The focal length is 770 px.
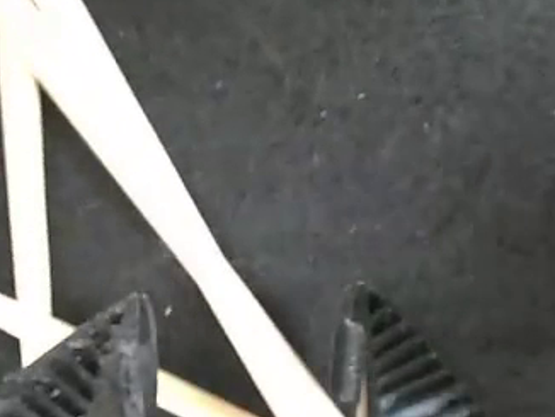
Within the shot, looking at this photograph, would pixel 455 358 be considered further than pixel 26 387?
Yes

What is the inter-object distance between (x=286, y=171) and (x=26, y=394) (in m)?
0.05

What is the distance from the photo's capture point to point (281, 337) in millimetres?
142

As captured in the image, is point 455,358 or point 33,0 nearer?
point 33,0

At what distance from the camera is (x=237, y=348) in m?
0.14

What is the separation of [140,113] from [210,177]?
0.02 metres

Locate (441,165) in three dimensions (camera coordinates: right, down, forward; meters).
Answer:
(0.027, -0.007, 0.130)

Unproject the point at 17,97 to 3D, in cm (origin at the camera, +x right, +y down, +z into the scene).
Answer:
(-4.1, -1.7, 11.9)

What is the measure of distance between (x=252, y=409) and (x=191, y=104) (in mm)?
62

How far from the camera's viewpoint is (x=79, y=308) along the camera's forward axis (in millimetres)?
137

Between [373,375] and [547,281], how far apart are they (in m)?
0.05

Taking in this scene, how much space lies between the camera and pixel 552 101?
0.414 feet

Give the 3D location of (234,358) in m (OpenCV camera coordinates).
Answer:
(-0.008, 0.028, 0.143)

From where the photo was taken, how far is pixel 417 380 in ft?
0.34

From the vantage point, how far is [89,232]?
0.13 m

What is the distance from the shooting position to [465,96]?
125 mm

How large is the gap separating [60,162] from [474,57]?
0.07 metres

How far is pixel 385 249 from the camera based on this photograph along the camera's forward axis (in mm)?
136

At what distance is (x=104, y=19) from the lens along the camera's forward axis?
11.6 centimetres
